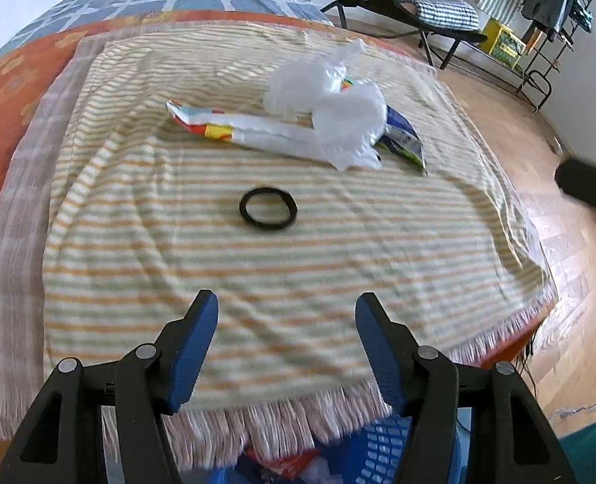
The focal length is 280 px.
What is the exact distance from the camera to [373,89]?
21.7 centimetres

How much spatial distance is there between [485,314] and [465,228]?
89 mm

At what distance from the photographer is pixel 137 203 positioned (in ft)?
0.575

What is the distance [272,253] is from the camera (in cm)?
18.7

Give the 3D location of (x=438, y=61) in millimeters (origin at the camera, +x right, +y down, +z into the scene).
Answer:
(933, -1144, 1380)

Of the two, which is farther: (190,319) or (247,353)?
(247,353)

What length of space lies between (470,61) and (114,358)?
2699 mm

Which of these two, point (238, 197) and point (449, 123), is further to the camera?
point (449, 123)

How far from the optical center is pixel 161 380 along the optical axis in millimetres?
65

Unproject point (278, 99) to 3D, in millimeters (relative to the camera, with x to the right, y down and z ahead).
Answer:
(-16, -124, 224)

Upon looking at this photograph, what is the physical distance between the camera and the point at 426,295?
8.11 inches

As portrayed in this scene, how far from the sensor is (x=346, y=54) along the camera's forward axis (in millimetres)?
216

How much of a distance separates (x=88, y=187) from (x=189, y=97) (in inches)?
5.16

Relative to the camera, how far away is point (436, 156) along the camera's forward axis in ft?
0.980

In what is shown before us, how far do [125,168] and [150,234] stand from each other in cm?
6.4

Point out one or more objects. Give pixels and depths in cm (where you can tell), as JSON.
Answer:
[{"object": "blue plastic mesh basket", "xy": [375, 475]}, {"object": "striped woven blanket", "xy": [283, 256], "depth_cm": 18.9}, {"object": "red packet", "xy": [293, 461], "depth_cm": 13.1}, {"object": "thin black ring", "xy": [268, 208]}, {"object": "blue snack bag", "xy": [402, 142], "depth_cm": 26.3}, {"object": "long flat wrapper", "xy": [247, 129], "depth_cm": 21.2}]

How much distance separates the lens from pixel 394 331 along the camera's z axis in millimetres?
88

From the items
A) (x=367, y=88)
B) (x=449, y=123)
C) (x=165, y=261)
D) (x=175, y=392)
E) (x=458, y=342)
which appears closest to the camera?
(x=175, y=392)
